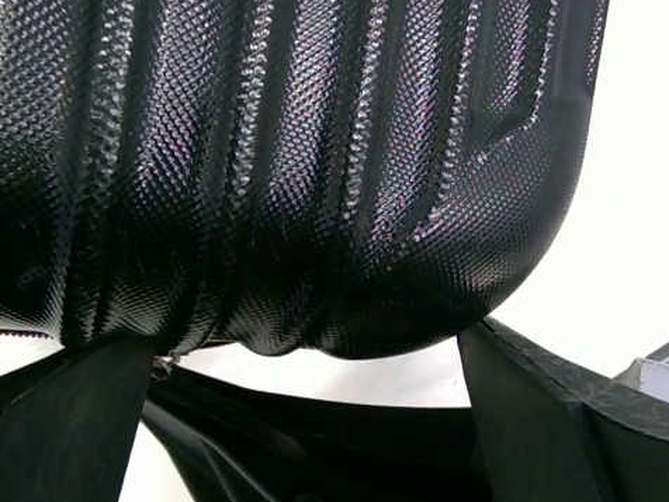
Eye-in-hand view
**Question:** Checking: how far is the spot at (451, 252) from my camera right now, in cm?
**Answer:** 10.6 centimetres

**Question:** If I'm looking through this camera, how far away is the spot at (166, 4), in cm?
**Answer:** 9.0 centimetres

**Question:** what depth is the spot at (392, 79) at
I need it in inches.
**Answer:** 3.9 inches

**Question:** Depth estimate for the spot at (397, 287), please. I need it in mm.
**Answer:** 107 millimetres

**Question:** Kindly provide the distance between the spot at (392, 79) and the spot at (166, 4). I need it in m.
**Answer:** 0.040 metres

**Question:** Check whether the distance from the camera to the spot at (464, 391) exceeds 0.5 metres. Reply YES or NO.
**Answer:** NO

